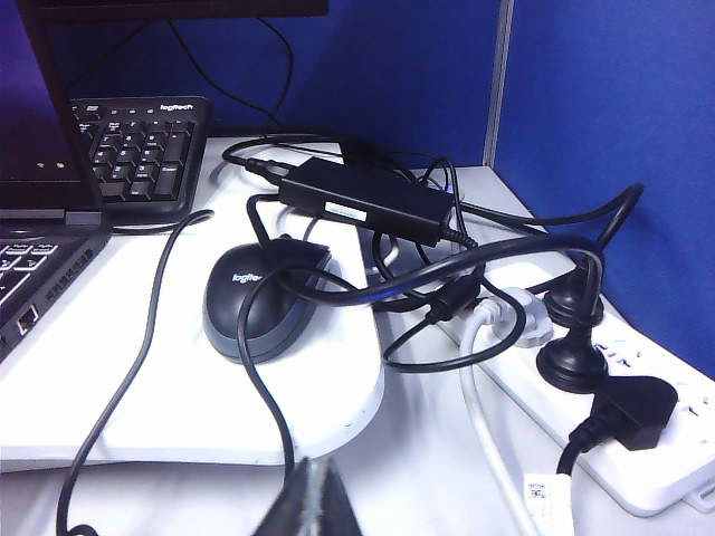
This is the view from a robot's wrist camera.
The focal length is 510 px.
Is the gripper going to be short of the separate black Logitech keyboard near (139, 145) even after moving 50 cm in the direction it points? nope
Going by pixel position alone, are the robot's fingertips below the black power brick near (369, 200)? yep
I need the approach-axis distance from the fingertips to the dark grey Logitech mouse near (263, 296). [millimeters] about 147 mm
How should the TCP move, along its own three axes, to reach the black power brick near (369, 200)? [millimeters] 7 mm to the right / 79 mm down / 298 mm forward
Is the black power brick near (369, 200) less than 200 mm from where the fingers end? nope
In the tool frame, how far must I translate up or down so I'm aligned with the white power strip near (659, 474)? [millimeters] 131 mm down
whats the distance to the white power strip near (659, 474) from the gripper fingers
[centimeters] about 22.1 cm
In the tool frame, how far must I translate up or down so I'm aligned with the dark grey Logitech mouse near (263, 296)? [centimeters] 6.5 cm down
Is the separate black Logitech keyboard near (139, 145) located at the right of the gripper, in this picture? nope
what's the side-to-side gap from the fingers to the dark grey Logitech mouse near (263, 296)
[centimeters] 4.5 cm to the left
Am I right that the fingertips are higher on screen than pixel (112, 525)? yep
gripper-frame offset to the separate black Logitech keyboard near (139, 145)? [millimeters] 190 mm to the left / 58 mm down / 357 mm forward
